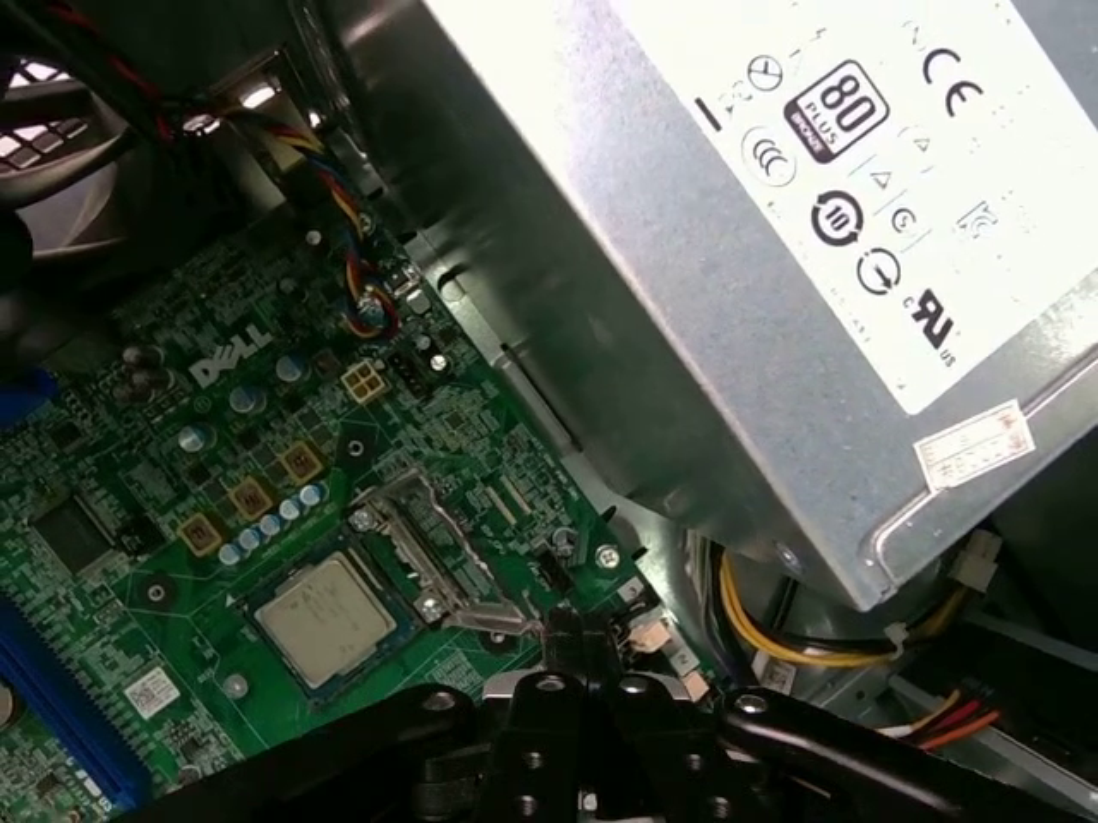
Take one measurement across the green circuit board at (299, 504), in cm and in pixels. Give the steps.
True span ≈ 15.9 cm
Opposite edges: (69, 666), (492, 370)
Span in pixels = √((492 - 69)² + (666 - 370)²) = 516 px
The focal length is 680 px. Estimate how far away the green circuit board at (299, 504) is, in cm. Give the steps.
Depth = focal length × true span / span in pixels = 680 × 15.9 / 516 = 21.0 cm
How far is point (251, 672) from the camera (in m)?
0.212
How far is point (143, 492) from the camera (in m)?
0.208
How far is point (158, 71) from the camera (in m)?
0.152
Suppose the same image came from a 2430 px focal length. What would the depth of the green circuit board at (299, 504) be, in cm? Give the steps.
Depth = focal length × true span / span in pixels = 2430 × 15.9 / 516 = 74.9 cm
